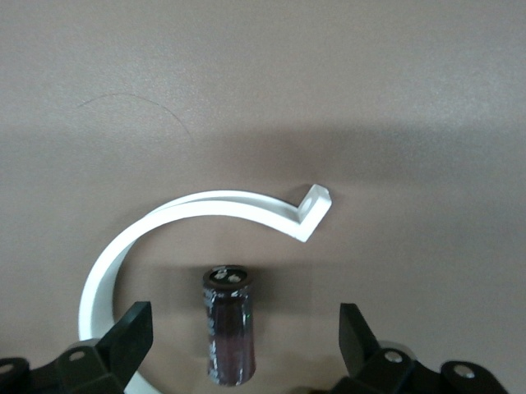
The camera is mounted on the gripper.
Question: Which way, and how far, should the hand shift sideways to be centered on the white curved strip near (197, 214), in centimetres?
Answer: Left by 2.4 centimetres

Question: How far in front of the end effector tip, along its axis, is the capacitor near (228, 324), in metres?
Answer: 0.006 metres

